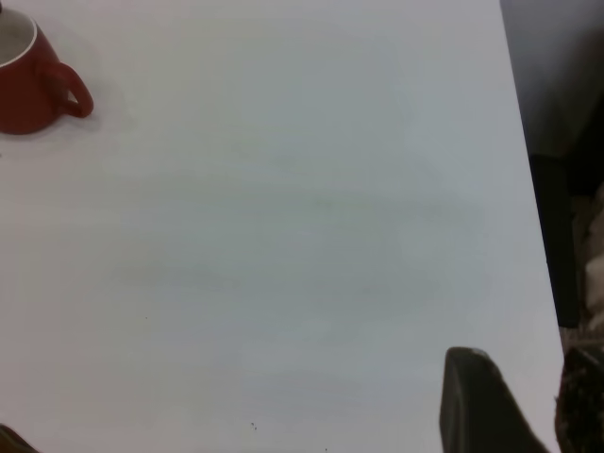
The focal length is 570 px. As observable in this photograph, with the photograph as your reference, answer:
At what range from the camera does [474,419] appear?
92mm

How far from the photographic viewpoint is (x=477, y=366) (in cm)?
11.2

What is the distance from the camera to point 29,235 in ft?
1.63

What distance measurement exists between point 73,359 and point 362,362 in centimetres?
22.5

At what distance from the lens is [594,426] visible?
11.3cm

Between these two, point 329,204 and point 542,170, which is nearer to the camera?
point 329,204

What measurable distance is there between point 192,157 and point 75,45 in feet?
0.62

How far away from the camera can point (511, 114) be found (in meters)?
0.59

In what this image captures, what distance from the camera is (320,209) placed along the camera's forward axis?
1.713ft

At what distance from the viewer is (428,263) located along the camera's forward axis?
19.69 inches

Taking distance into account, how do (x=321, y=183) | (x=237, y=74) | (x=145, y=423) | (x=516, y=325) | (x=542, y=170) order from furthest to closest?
(x=542, y=170)
(x=237, y=74)
(x=321, y=183)
(x=516, y=325)
(x=145, y=423)

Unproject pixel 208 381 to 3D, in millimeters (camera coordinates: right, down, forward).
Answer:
(-68, 116, 443)

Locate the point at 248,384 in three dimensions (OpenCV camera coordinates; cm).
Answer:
(-3.7, 11.8, 44.3)

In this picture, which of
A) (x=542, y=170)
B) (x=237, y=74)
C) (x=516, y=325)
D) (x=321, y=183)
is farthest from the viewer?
(x=542, y=170)

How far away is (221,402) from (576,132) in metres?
0.93

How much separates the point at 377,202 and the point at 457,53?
217 mm

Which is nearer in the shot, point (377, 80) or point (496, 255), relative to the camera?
point (496, 255)

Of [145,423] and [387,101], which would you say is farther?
[387,101]

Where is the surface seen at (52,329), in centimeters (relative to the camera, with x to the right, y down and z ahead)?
(-19.3, 7.8, 45.8)

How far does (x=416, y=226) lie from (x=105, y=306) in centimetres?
27.6

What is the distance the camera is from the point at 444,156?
21.95 inches

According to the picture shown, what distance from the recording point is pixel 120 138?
55.0 centimetres

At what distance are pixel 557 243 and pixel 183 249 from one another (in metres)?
0.54
